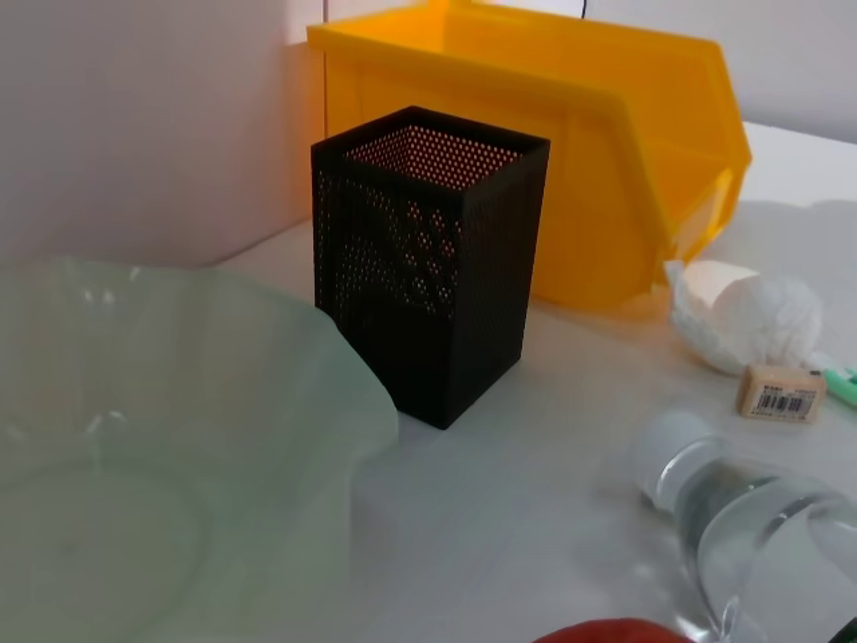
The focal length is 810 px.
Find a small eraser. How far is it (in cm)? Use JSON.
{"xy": [784, 394], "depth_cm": 35.9}
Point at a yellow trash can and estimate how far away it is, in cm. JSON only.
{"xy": [638, 170], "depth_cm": 37.8}
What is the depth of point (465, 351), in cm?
33.7
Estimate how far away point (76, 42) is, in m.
0.348
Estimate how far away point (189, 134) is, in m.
0.420
